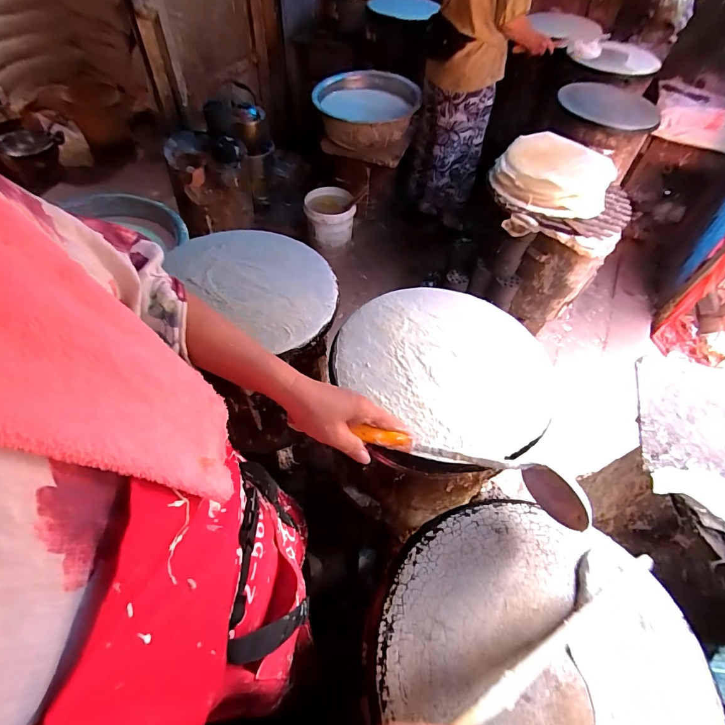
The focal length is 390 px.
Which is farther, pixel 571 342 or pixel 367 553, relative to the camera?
pixel 571 342

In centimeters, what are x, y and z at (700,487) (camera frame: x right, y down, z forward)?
(49.5, 18.7, 58.4)

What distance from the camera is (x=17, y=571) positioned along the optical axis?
0.477 ft

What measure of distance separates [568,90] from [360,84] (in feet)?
3.530

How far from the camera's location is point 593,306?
2203 millimetres

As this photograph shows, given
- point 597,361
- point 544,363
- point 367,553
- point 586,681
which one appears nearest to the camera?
point 586,681

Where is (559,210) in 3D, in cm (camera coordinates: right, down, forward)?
(68.6, -52.3, 144.6)

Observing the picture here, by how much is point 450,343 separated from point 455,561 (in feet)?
1.205

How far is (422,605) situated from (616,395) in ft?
6.144

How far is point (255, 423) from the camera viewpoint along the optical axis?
85.7cm

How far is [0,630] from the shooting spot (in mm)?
136

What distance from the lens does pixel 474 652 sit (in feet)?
1.374

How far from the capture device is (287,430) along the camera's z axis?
904 mm

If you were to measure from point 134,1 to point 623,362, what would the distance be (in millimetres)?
2798

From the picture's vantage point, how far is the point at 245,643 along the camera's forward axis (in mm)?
335

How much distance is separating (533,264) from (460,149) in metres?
0.887

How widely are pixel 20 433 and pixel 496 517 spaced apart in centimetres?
52.2

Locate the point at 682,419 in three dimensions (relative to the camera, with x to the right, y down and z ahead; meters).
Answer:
(0.526, 0.098, 0.664)

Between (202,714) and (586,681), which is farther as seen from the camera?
(586,681)

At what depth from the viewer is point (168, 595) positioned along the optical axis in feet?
0.717

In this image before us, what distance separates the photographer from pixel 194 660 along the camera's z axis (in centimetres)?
23.0

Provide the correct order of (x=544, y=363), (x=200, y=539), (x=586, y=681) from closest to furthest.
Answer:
(x=200, y=539), (x=586, y=681), (x=544, y=363)

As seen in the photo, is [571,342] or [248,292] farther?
[571,342]
